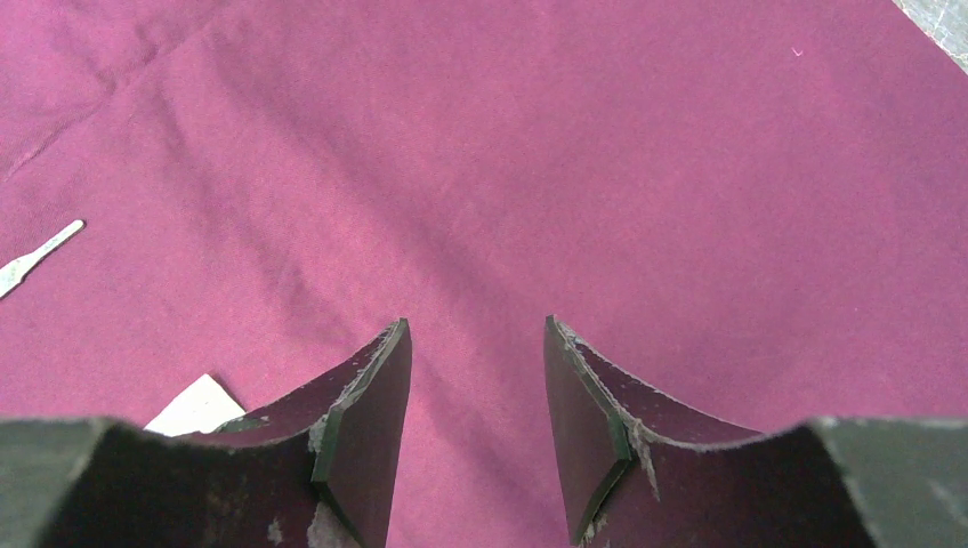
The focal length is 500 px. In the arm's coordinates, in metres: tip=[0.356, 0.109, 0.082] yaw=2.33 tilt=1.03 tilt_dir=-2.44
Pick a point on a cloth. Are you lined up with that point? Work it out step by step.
Cloth: at (667, 171)
Where the gripper would land if lowered straight down: (462, 336)
Gap right in the image ≈ 0.098 m
Gap up in the image ≈ 0.078 m
Image right, in the arm's axes = (cos(yaw), sin(yaw)) = (cos(2.33), sin(2.33)) = (-0.688, 0.725)
Image up, in the arm's axes = (-sin(yaw), cos(yaw)) = (-0.725, -0.688)
Move = gap right × image right + gap up × image up = 0.098 × (-0.688, 0.725) + 0.078 × (-0.725, -0.688) = (-0.124, 0.017) m
New position = tip + move = (0.356, 0.109) + (-0.124, 0.017) = (0.232, 0.126) m
Length of the move = √((-0.124)² + 0.017²) = 0.125 m
Lined up (within 0.02 m)? 0.125 ≥ 0.02, so no
